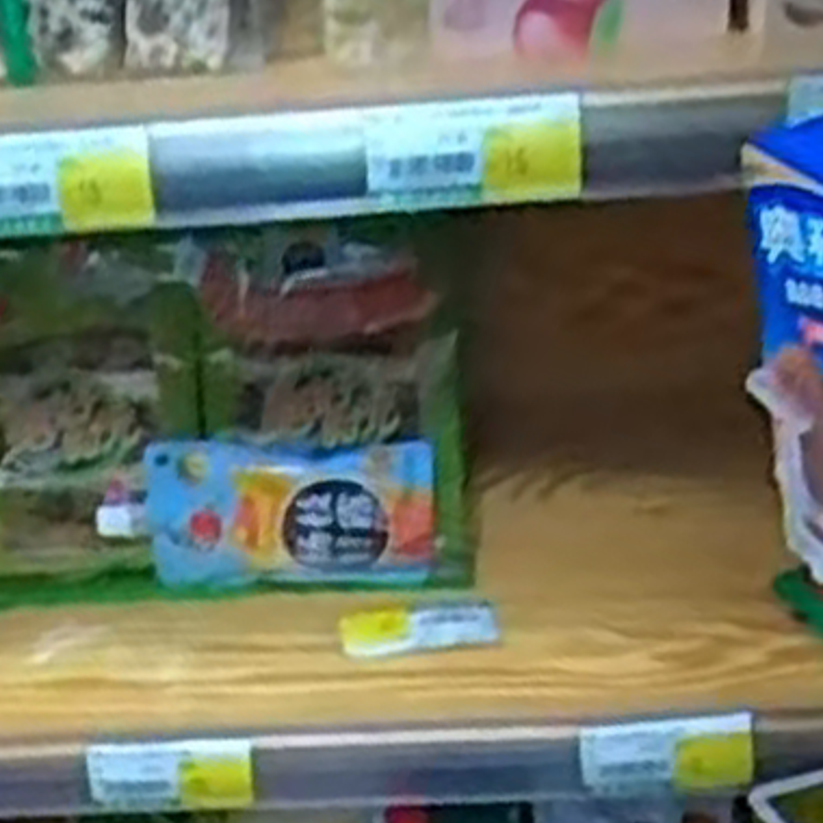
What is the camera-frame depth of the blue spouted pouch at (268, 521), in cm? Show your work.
Opposite edges: (137, 509), (436, 509)
Real span parallel to the image plane ≈ 15.6 cm
Apparent span = 436 - 137 = 299 px
Focal length ≈ 1710 px
Depth = focal length · real span / apparent span = 1710 · 15.6 / 299 = 89.2 cm
